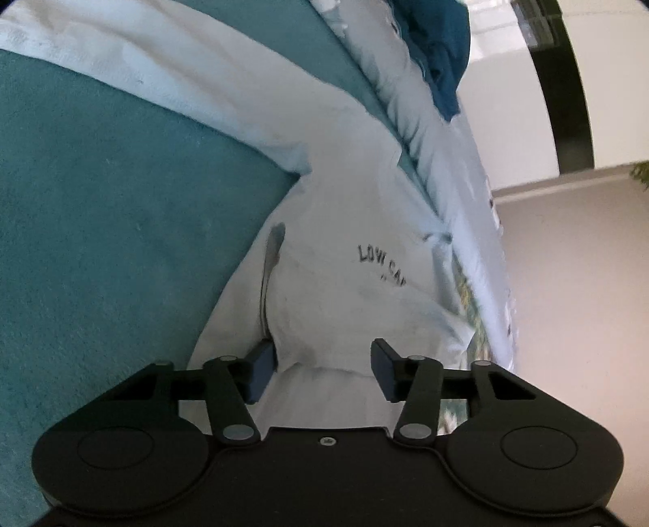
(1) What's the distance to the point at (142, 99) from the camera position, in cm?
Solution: About 11.1 cm from the camera.
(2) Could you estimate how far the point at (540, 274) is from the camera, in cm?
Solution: I'd say 230.6 cm.
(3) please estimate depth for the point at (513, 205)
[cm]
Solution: About 297.5 cm.
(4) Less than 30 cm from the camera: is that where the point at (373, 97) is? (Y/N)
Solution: N
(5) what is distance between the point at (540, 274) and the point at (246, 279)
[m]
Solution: About 2.937 m apart.
